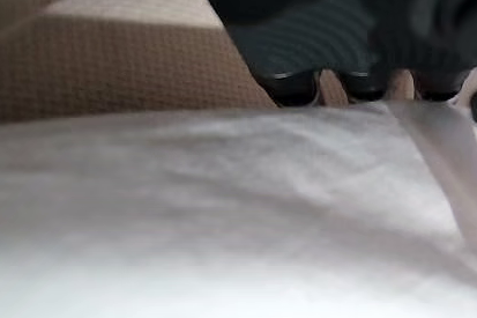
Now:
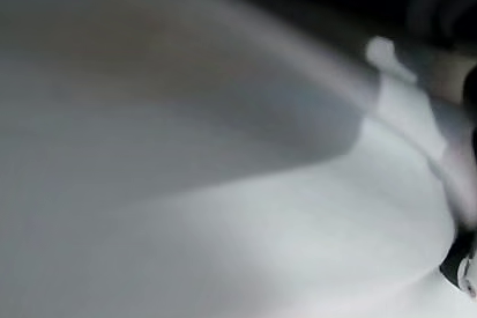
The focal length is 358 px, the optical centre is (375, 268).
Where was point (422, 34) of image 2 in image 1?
on the gripper
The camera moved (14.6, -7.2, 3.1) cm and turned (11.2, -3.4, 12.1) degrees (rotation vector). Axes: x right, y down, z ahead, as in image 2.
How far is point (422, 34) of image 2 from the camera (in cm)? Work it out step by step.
Match in image 1: it moves with the camera, so can't triangulate
Estimated depth ≈ 8.3 cm
